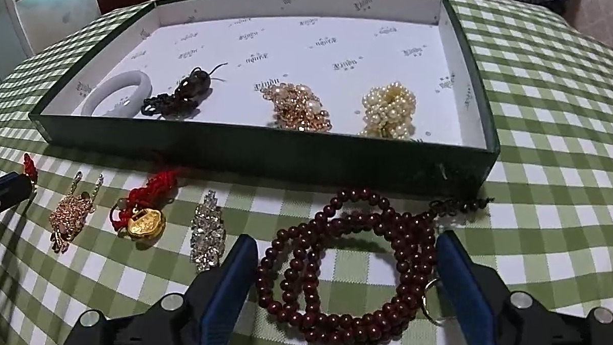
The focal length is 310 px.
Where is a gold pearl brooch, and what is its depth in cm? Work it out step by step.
Pixel: (390, 106)
Endpoints: (364, 107), (414, 112)
Size in pixels = sqrt((414 - 364)^2 + (112 - 107)^2) = 50 px
Physical size: about 2.7 cm
Distance = focal length * physical size / size in pixels = 310 * 2.7 / 50 = 16.7 cm
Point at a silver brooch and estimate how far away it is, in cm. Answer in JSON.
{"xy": [207, 241], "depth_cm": 12.4}
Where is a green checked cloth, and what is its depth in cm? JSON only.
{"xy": [565, 238], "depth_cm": 12.6}
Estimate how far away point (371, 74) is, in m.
0.21
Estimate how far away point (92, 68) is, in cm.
22.0
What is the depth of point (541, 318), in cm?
6.2
